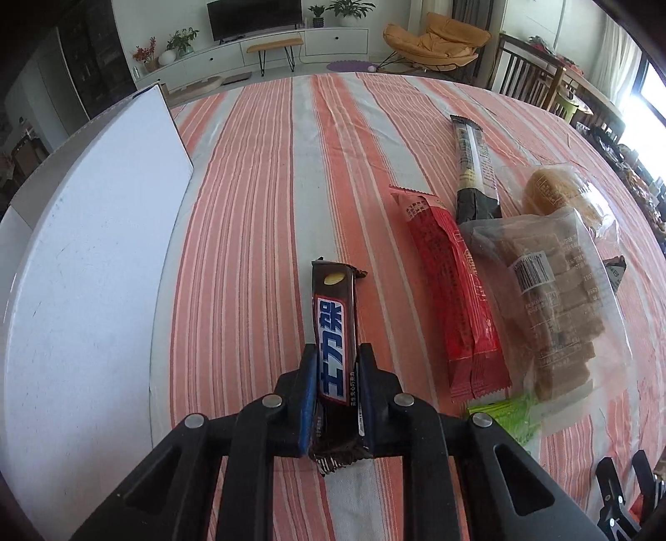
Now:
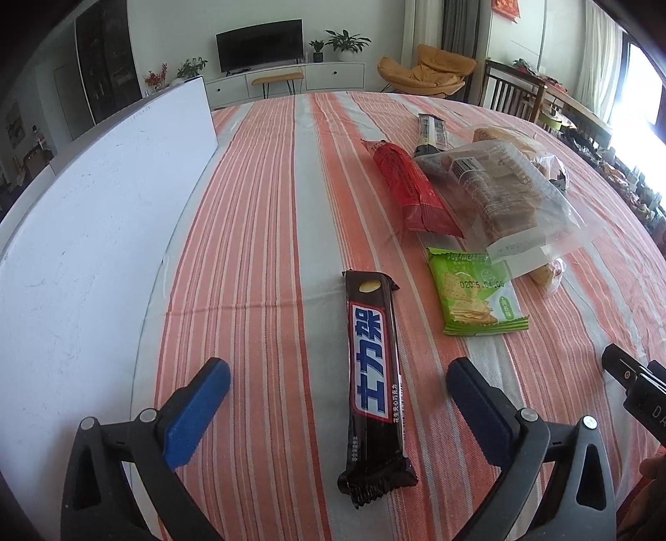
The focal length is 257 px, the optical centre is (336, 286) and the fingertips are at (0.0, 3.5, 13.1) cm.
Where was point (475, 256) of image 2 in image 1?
[516, 402]
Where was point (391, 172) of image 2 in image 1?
[437, 274]
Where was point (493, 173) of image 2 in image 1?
[563, 285]
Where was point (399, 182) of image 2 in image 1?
[450, 308]
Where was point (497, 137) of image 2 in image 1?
[563, 198]
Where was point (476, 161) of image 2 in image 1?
[546, 261]
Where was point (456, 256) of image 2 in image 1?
[497, 409]
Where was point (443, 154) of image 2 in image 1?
[500, 230]
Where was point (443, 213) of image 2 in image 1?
[496, 357]
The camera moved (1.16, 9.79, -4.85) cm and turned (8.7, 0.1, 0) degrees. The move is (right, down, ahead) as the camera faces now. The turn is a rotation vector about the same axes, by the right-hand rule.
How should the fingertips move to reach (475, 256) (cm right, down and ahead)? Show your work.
Match in image 1: (516, 402)
Lens distortion: too large to triangulate
Depth ≈ 13.7 cm
Right of the camera ≈ 8.3 cm
Down from the camera ≈ -1.8 cm
From the fingertips = (right, down, depth) - fingertips = (8.3, -1.8, 13.7) - (0.0, 3.5, 13.1) = (8.3, -5.3, 0.6) cm
Between the fingers? no
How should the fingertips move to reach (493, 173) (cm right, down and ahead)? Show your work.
Match in image 1: (563, 285)
Lens distortion: too large to triangulate
Depth ≈ 14.8 cm
Right of the camera ≈ 11.5 cm
Down from the camera ≈ -8.2 cm
From the fingertips = (right, down, depth) - fingertips = (11.5, -8.2, 14.8) - (0.0, 3.5, 13.1) = (11.5, -11.7, 1.7) cm
Between the fingers? no
